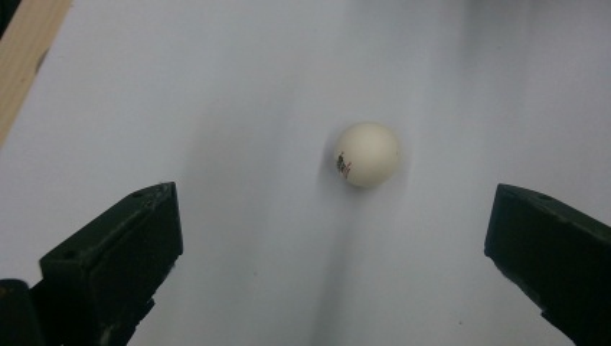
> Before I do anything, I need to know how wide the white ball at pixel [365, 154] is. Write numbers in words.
thirty-eight millimetres
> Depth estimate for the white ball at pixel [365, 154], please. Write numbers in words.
one hundred eighty-two millimetres
